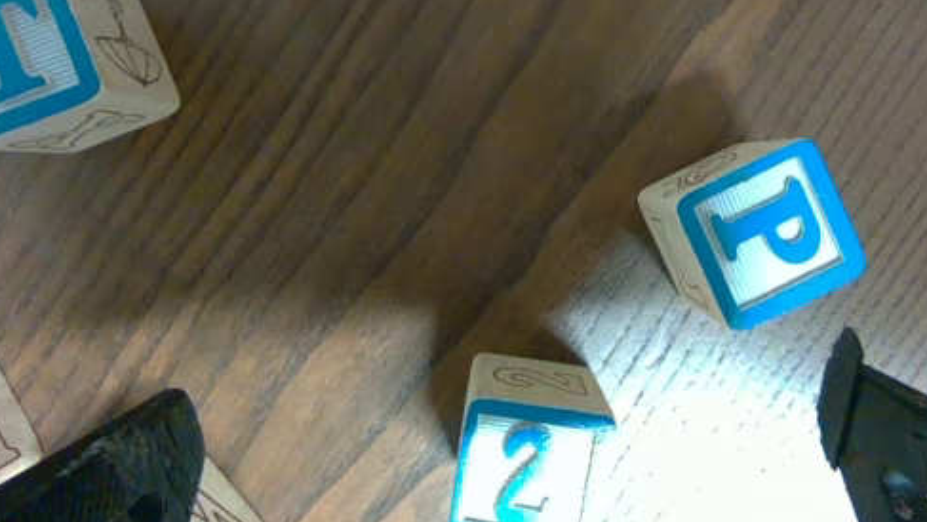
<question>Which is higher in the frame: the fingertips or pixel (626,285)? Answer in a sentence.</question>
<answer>Pixel (626,285) is higher in the frame.</answer>
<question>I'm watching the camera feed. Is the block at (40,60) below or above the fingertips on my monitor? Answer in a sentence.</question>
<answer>The block at (40,60) appears above the fingertips in the image.</answer>
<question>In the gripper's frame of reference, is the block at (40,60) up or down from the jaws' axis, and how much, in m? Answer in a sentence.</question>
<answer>For the arm to point straight at the block at (40,60), its up/down shift in the gripper's own frame is 0.050m up.</answer>
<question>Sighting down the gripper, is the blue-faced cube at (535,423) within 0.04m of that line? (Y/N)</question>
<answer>Y.</answer>
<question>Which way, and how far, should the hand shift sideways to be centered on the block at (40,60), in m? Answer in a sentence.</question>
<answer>To line the gripper up with the block at (40,60), it needs to move 0.086m left.</answer>
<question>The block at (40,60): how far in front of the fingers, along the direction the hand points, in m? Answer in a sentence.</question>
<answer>In the gripper's forward direction, the gap from the tips to the block at (40,60) measures 0.043m.</answer>
